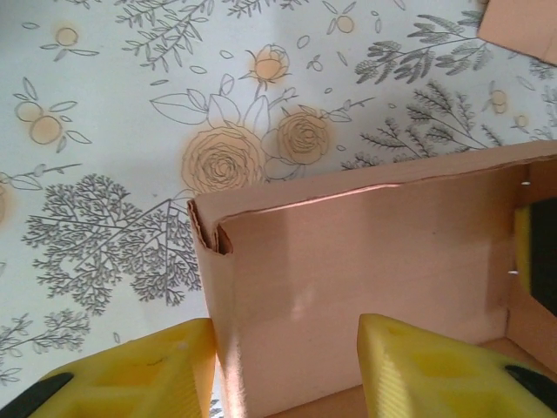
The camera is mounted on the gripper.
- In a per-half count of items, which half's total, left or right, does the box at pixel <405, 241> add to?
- right
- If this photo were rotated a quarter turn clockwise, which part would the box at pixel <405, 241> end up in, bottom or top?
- bottom
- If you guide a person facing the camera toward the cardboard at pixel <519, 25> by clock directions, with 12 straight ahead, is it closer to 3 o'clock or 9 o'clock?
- 9 o'clock
